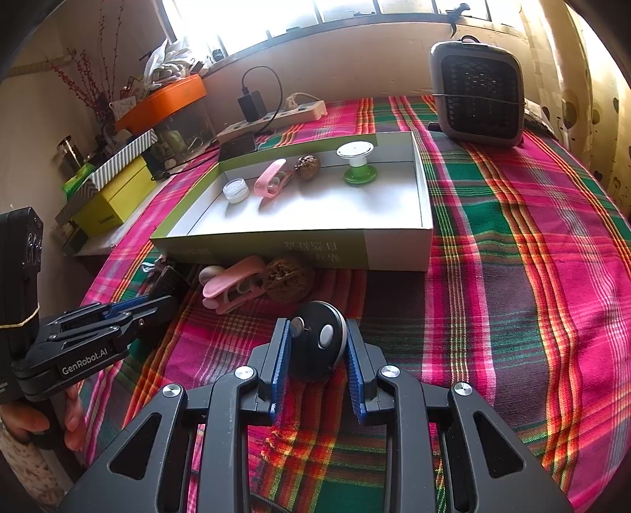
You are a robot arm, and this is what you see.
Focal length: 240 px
What distance separates the round black disc @ (320, 339) from the box @ (394, 253), in millimeters?
Answer: 64 millimeters
distance from camera to the point at (218, 358), in millimeters?
Answer: 140 millimeters
Camera distance of the grey heater @ (477, 95), in millimeters?
Answer: 172 millimeters
